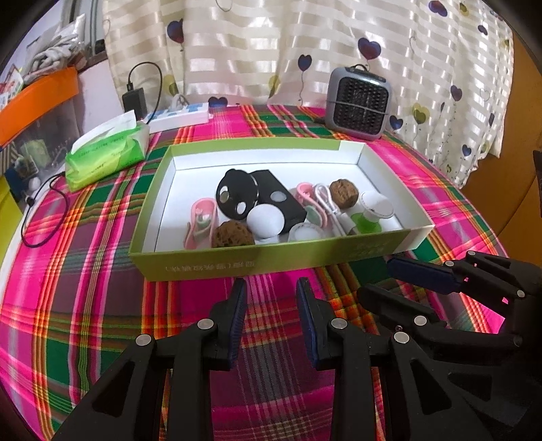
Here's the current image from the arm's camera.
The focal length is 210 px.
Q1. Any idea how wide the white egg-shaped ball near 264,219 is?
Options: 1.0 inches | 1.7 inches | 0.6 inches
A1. 1.0 inches

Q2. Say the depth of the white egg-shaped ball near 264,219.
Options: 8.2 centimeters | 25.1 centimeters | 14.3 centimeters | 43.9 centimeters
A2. 14.3 centimeters

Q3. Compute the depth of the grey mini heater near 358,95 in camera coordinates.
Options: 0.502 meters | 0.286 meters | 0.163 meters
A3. 0.286 meters

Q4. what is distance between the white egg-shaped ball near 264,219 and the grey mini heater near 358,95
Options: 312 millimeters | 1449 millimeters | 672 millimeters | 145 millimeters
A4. 312 millimeters

